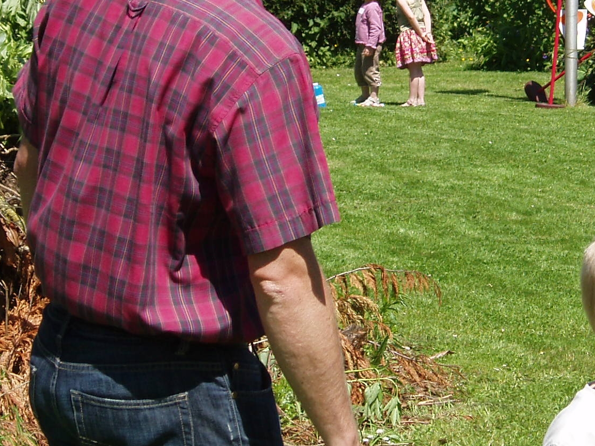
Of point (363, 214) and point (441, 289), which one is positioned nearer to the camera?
point (441, 289)

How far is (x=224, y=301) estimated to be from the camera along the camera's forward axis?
2.25 metres

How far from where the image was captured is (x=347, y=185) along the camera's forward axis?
9825 mm

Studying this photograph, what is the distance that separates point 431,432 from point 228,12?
3.08 m

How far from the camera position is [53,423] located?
238 cm

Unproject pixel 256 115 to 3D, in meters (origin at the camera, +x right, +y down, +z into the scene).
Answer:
(-0.07, -0.18, 2.16)

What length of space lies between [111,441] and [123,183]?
1.50 ft

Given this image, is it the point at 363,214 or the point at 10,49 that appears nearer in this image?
the point at 10,49

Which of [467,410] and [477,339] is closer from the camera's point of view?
[467,410]

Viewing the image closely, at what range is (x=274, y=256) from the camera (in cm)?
219

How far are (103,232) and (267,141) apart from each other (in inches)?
13.4

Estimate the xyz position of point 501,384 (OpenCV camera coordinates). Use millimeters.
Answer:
(892, 707, 5516)

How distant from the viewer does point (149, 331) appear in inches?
87.2

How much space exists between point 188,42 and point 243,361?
582mm

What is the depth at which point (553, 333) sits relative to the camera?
6233 mm

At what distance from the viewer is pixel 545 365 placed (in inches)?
226

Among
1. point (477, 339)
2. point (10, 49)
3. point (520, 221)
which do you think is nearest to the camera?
point (10, 49)

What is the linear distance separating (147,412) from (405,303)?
4.56 metres

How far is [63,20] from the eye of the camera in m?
2.39

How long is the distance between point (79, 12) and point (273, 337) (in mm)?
693

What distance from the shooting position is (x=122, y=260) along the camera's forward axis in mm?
2238

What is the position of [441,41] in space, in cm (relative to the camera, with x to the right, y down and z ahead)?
(238, -299, 2085)

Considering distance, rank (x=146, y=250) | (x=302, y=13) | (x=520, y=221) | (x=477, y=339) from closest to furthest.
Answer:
(x=146, y=250) < (x=477, y=339) < (x=520, y=221) < (x=302, y=13)
